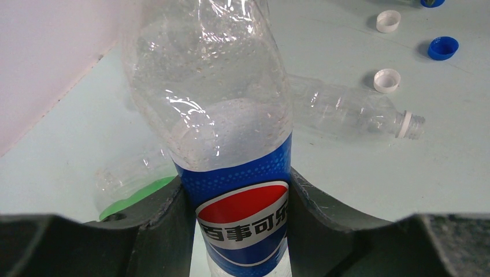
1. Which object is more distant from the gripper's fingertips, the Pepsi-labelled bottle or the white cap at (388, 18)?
white cap
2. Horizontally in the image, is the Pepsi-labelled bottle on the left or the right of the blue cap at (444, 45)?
left
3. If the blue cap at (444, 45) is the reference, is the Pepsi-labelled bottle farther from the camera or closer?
closer
